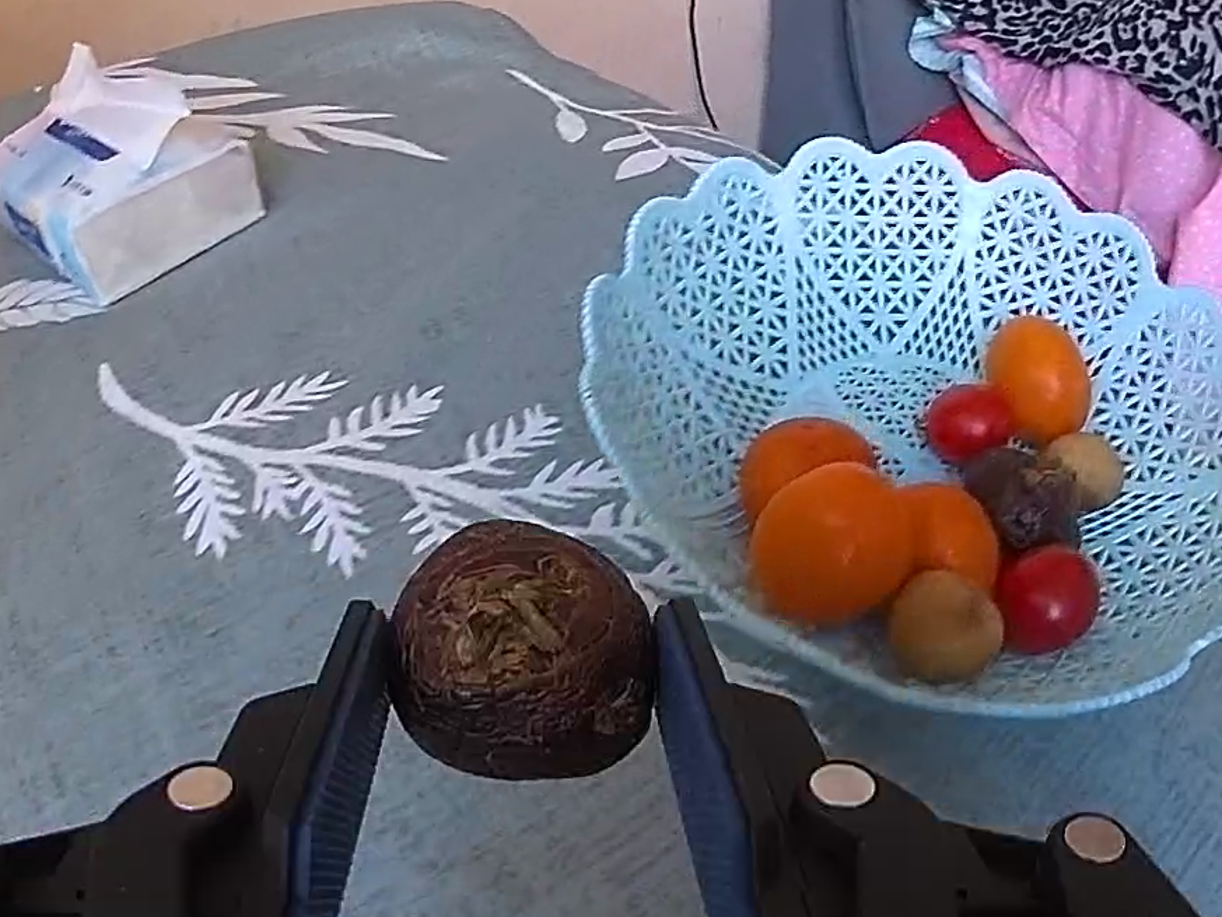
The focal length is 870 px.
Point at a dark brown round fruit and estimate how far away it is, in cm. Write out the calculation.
Position in the image: (525, 639)
Edge pixels: (399, 650), (652, 650)
Size in pixels = 652 - 399 = 253 px
Actual size ~ 3.4 cm
Distance from the camera = focal length * actual size / size in pixels = 870 * 3.4 / 253 = 11.7 cm
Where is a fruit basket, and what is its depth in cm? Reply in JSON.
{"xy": [844, 284], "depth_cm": 29.5}
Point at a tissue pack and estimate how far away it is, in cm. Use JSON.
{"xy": [112, 184], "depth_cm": 31.8}
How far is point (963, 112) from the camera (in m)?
1.276
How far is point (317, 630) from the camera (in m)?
0.223
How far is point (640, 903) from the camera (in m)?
0.166
